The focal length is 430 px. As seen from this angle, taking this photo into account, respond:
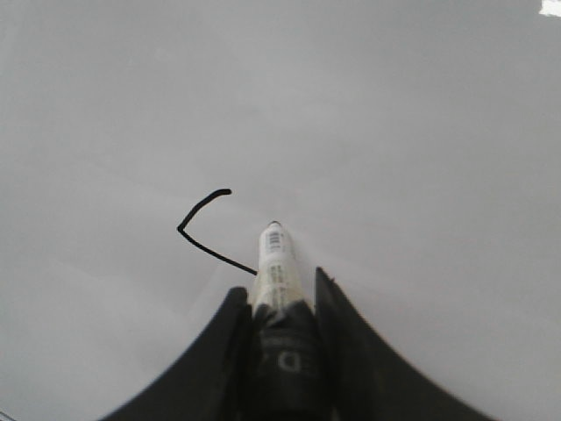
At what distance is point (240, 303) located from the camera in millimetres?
99

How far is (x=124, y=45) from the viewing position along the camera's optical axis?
0.835 feet

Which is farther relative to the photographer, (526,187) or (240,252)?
(240,252)

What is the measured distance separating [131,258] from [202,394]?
23.2cm

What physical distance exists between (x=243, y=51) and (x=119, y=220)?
0.131m

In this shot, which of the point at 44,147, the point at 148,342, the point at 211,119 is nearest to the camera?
the point at 211,119

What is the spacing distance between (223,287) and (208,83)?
0.120m

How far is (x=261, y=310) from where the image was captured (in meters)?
0.098

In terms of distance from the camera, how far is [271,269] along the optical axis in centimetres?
17.2

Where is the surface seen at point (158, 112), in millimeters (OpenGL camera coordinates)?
(-68, 50, -246)

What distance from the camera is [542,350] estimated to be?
198mm

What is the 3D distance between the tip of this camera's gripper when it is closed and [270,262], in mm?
72

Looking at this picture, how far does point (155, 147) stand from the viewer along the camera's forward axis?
0.248 metres

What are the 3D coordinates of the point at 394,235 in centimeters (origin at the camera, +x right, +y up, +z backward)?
(5.7, -1.7, -21.0)

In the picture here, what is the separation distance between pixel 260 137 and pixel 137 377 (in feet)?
0.725

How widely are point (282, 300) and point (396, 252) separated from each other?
0.403ft

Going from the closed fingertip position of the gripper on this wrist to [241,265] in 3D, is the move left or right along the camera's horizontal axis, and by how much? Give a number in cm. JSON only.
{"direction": "left", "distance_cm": 2.4}

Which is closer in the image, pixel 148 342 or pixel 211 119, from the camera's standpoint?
pixel 211 119

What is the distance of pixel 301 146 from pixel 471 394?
151 millimetres

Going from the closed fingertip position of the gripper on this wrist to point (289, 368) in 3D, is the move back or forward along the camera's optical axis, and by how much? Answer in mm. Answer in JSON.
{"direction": "back", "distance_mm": 40}

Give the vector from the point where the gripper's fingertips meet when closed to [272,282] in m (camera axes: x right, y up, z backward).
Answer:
(-0.005, 0.004, -0.028)

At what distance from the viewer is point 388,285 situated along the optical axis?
218mm

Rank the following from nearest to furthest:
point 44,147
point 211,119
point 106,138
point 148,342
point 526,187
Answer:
1. point 526,187
2. point 211,119
3. point 106,138
4. point 44,147
5. point 148,342

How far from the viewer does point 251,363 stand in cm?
8.0

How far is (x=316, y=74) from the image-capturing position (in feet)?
0.732

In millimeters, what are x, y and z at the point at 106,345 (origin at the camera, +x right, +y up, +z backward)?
(-130, -110, -330)

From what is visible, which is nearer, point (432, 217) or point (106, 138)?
point (432, 217)
